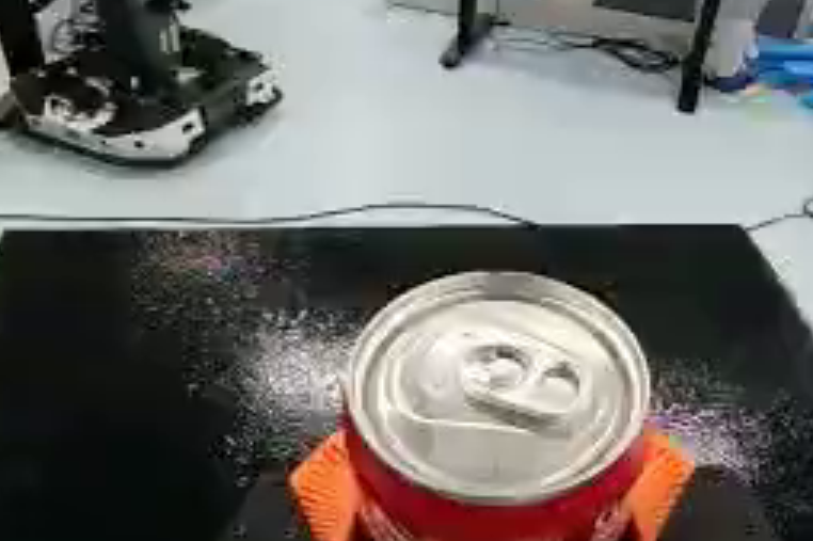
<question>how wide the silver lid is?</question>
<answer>The silver lid: about 5.4 centimeters.</answer>
